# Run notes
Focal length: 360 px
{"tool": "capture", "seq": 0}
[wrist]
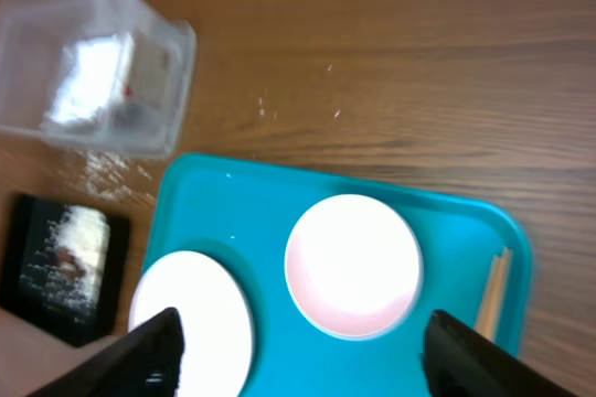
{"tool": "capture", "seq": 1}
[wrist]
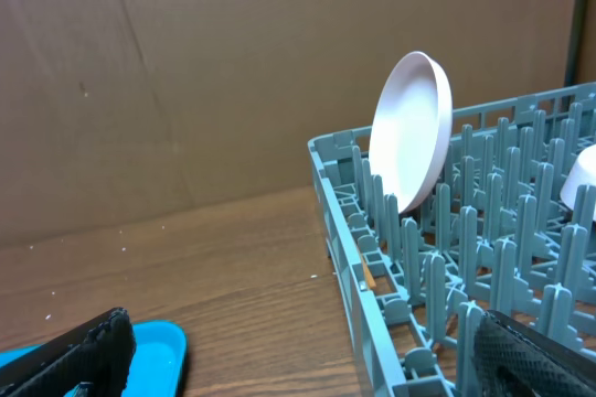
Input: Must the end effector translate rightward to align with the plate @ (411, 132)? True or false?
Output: True
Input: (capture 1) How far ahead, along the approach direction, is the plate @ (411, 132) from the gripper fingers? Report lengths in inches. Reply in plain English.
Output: 14 in.
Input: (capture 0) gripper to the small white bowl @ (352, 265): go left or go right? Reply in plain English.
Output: right
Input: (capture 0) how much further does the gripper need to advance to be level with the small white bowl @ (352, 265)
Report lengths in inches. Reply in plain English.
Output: 8 in forward.
